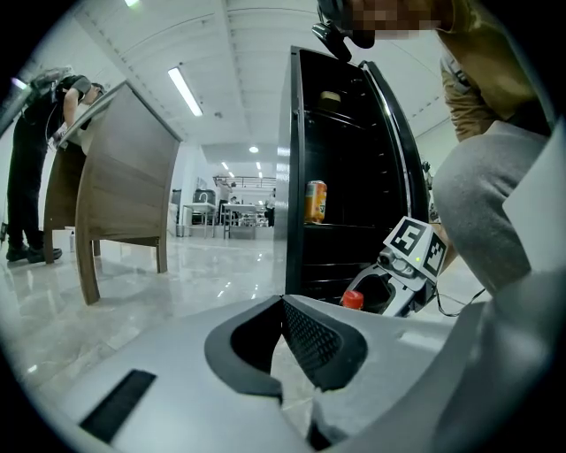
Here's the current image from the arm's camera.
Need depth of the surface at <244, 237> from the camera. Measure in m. The camera is 3.043 m from the surface at <244, 237>.
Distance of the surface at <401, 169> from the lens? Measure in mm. I'd say 314 mm.
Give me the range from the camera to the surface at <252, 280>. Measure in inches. Somewhere near 24.3 in.
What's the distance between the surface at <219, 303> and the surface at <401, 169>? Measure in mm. Estimated: 720 mm.
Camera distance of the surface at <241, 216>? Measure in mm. Estimated at 3244 mm.
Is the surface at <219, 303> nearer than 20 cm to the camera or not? nope
